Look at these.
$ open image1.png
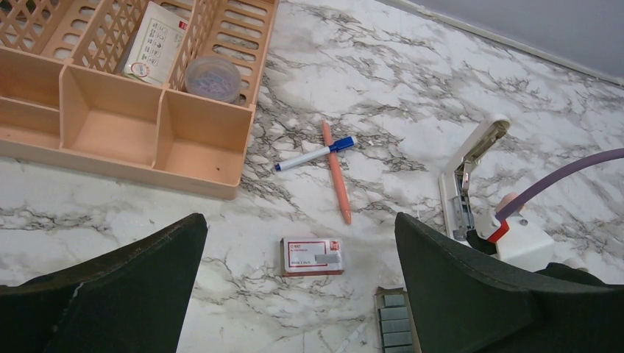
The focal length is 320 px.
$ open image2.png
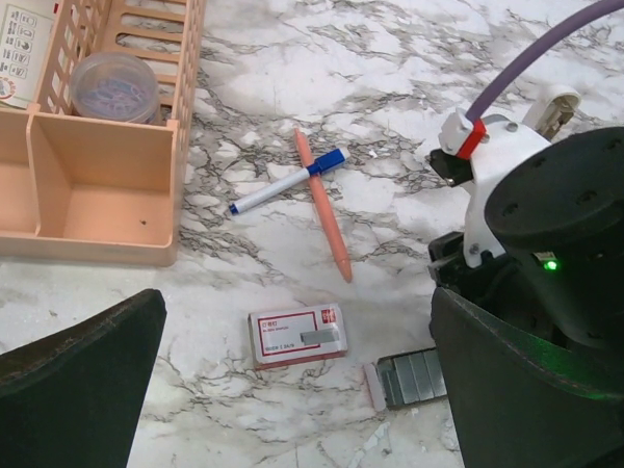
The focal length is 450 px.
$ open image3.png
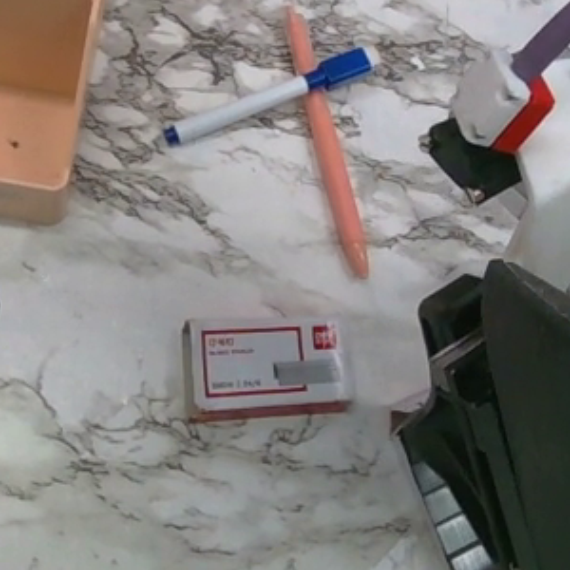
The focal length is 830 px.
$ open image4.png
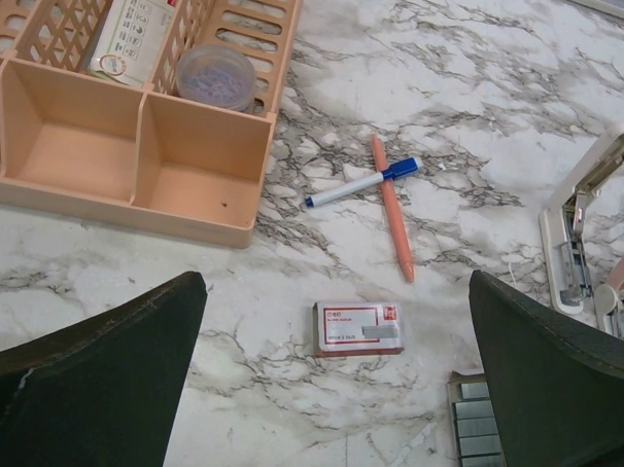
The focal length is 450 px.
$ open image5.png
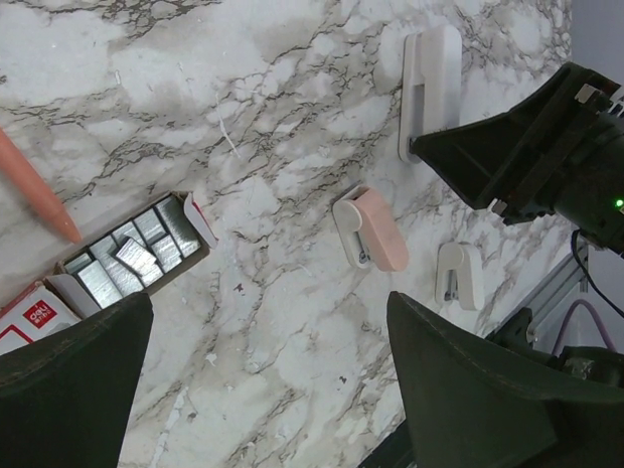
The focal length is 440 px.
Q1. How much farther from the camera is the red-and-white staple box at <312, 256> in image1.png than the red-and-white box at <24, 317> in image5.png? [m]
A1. 0.155m

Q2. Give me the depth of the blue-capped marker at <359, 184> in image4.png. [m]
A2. 0.387m

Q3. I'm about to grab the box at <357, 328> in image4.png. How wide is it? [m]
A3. 0.037m

